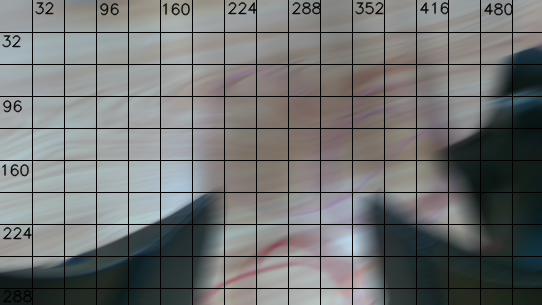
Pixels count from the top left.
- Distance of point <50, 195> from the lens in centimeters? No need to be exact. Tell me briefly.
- Depth: 20 centimetres.
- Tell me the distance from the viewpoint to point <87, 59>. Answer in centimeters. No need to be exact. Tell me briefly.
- It's roughly 20 centimetres from the lens.
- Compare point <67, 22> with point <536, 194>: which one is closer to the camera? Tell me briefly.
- That would be point <536, 194>.
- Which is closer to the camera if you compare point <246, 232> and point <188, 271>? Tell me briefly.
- That's point <188, 271>.
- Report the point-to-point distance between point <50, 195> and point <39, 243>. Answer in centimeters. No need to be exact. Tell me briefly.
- Looks like 3 centimetres.
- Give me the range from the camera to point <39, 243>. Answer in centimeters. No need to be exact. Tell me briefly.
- Somewhere near 21 centimetres.
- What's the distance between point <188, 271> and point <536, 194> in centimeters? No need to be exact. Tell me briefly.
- Around 12 centimetres.
